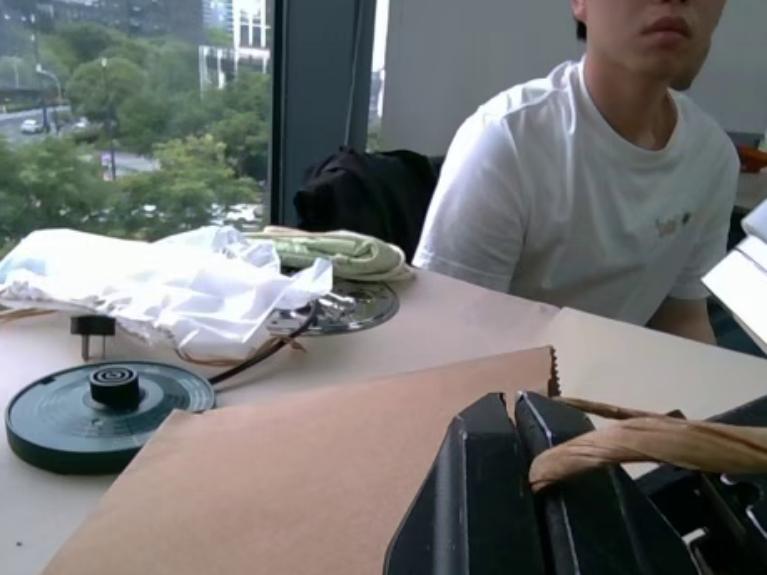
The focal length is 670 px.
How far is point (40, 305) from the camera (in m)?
0.502
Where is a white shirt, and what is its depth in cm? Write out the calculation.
Position in the image: (557, 213)
Edges: (450, 150), (727, 233)
Span in the image = sqrt((727 - 450)^2 + (233 - 150)^2) = 289 px
True span: about 39.3 cm
Distance = focal length * true span / span in the image = 670 * 39.3 / 289 = 91.1 cm
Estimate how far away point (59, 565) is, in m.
0.178
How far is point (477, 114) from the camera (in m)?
0.847
